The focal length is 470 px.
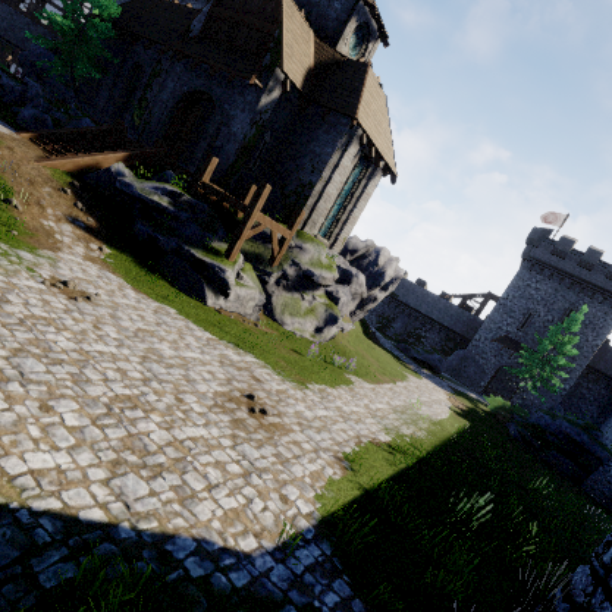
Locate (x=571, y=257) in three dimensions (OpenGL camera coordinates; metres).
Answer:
(25.31, 4.36, -47.23)

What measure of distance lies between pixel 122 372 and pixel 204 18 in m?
21.8

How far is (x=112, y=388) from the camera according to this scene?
7773 millimetres

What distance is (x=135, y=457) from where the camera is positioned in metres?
6.44

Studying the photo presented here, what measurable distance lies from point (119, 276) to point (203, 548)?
36.9 feet

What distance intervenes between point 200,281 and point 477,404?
2688cm

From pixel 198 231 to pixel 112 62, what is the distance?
1985 centimetres

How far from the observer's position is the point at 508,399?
5406 cm

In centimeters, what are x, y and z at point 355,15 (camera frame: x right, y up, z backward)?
(245, 1471, -2589)

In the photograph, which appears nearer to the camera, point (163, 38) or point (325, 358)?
point (325, 358)

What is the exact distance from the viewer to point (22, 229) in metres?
13.9

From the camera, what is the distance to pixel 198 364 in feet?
36.5

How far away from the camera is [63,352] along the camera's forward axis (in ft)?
26.4

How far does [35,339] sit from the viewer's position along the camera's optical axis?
26.1ft

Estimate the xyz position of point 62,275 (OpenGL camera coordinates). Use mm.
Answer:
(-6356, 764, -12010)

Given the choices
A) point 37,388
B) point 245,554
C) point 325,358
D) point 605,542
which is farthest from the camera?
point 325,358

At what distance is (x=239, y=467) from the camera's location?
7.65 metres

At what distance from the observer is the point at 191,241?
59.2ft

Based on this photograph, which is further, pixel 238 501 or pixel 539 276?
pixel 539 276

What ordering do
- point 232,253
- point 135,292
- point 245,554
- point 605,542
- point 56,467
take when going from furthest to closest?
point 232,253 > point 135,292 > point 605,542 > point 245,554 > point 56,467

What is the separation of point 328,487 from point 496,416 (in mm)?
30601

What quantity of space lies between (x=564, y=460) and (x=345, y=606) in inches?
1047

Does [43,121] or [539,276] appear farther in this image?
[539,276]
